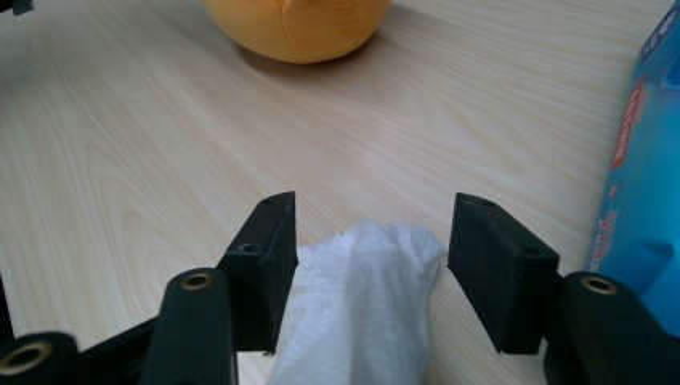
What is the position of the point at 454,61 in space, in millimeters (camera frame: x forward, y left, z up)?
(242, -80, 91)

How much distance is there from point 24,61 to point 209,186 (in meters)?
0.301

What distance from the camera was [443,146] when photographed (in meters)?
0.198

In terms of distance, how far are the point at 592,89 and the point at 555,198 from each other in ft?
0.291

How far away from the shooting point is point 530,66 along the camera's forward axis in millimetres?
227

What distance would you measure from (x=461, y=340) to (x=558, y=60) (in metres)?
0.196

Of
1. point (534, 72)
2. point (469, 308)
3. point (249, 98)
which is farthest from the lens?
point (249, 98)

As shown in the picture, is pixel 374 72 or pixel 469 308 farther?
pixel 374 72

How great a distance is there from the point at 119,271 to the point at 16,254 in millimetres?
72

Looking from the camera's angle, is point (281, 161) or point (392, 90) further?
point (392, 90)

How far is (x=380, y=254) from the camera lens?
0.136 m

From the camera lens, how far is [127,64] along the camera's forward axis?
0.310 metres

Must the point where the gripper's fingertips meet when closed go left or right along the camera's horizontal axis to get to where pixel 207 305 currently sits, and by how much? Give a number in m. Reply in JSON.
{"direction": "left", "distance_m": 0.031}

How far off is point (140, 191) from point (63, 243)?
0.049m

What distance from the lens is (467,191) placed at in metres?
0.177

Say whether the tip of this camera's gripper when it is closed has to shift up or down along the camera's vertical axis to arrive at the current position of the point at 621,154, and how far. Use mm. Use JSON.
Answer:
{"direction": "up", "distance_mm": 23}

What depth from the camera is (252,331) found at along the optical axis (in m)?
0.073

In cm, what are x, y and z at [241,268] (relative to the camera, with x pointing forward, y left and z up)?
(6.9, 1.9, -1.5)

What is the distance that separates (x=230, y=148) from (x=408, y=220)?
12.3 cm

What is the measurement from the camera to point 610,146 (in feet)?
0.590

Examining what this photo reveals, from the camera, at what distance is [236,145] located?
0.224 meters

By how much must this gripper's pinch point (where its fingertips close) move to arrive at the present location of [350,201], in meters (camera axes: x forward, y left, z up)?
(0.073, 0.003, 0.002)

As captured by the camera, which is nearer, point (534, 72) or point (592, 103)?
point (592, 103)

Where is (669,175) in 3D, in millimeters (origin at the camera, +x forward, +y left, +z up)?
(104, -99, 5)

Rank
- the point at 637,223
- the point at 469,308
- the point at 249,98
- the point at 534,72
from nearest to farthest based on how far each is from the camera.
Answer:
the point at 637,223
the point at 469,308
the point at 534,72
the point at 249,98

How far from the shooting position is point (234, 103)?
251 millimetres

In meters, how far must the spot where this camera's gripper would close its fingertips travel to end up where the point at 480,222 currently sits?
0.037
